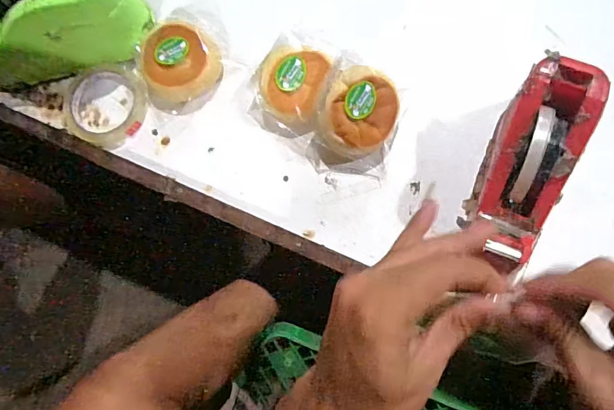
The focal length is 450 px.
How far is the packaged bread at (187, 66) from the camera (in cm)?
51.4
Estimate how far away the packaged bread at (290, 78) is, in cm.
50.3
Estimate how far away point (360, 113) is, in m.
0.457
